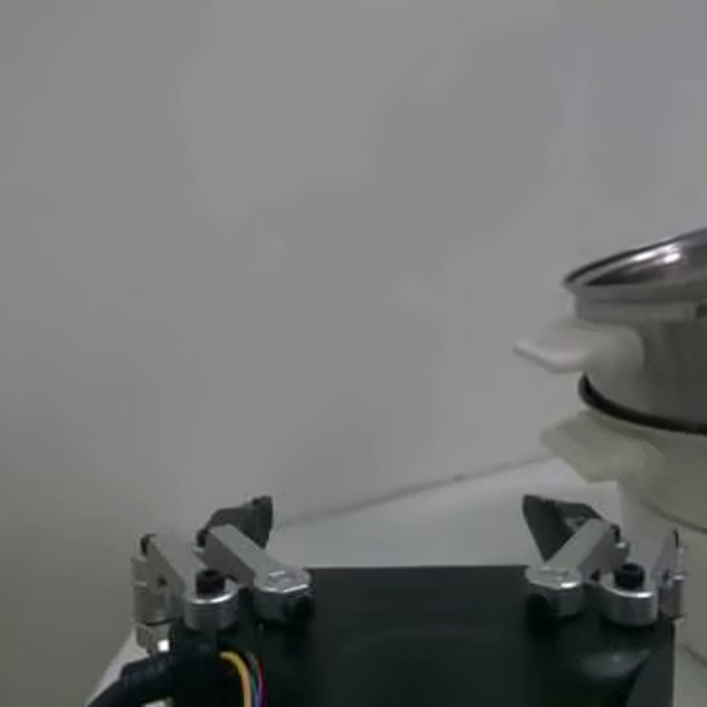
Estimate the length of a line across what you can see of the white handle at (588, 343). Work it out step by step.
Actual size ≈ 7.0 cm
Edges: (515, 348), (640, 341)
Apparent size = sqrt((640 - 515)^2 + (348 - 341)^2) = 125 px
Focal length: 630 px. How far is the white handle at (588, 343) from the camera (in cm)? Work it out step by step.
Distance = focal length * actual size / apparent size = 630 * 7.0 / 125 = 35.3 cm
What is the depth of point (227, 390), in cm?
68.1
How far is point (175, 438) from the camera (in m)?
0.69
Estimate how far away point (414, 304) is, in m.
0.67
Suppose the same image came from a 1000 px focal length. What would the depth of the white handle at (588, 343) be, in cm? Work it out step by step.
Distance = focal length * actual size / apparent size = 1000 * 7.0 / 125 = 56.0 cm
